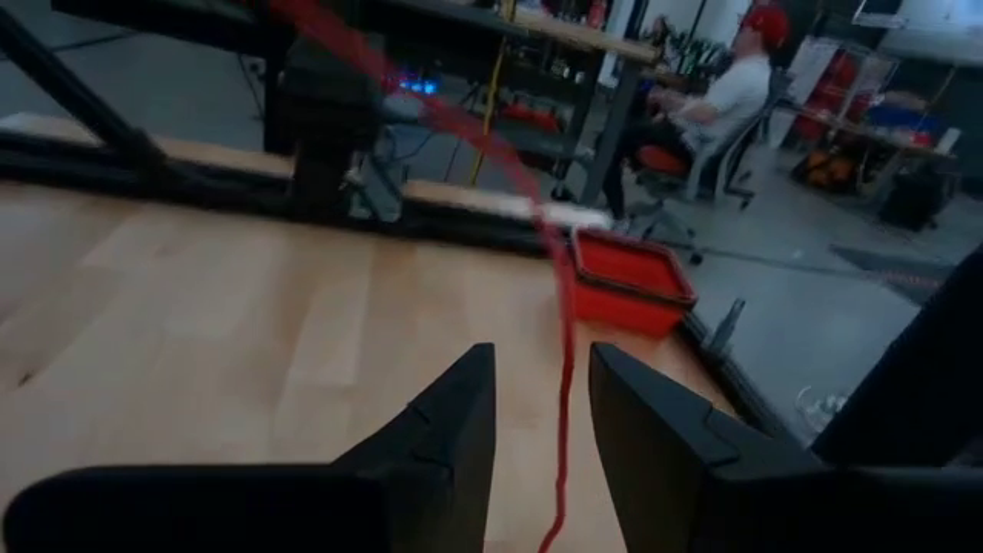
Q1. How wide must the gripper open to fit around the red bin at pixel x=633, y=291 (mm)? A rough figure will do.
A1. 111 mm

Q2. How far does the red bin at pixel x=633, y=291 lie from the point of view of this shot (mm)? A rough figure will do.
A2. 441 mm

